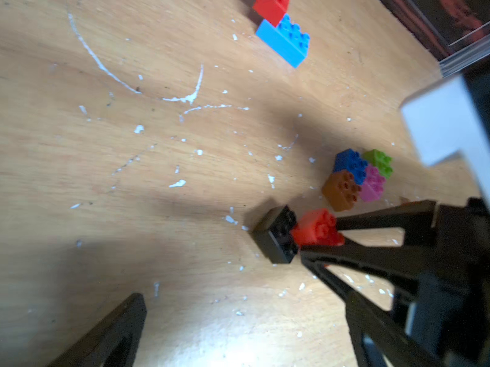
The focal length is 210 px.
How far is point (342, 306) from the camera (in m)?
0.207
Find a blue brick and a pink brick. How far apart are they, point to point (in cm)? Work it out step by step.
Blue brick: at (285, 38), depth ≈ 23.7 cm
Pink brick: at (371, 193), depth ≈ 25.5 cm
Difference in the image plane ≈ 20.0 cm
Depth difference = 25.5 - 23.7 = 1.8 cm
Straight-line distance = √(difference in the image plane² + depth difference²) = √(20.0² + 1.8²) = 20.1 cm
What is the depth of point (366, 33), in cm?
40.8
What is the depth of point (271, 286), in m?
0.172
